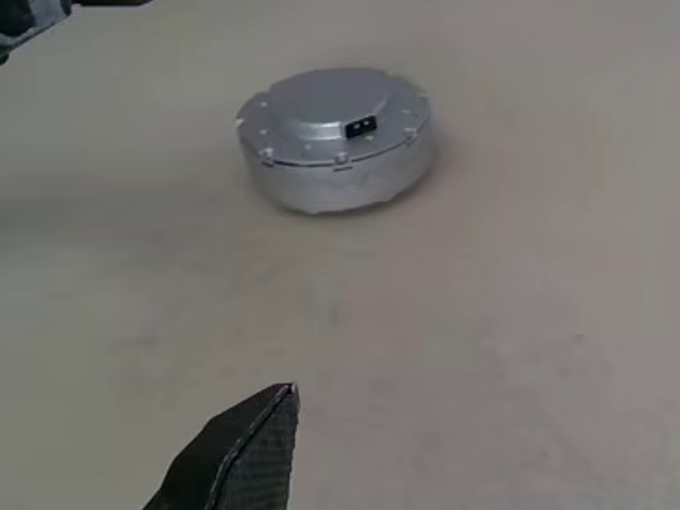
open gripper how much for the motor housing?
around 89mm
